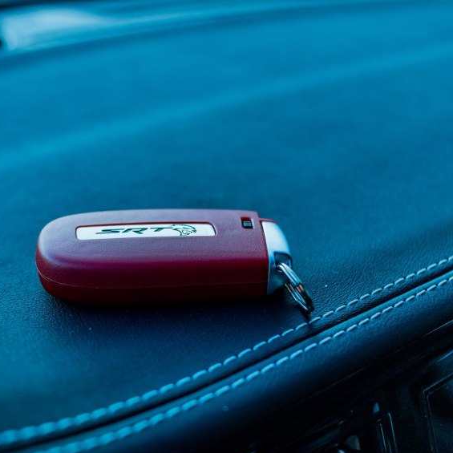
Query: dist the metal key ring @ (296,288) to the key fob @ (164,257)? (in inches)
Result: approximately 1.7 inches
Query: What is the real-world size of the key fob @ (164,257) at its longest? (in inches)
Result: approximately 3.0 inches
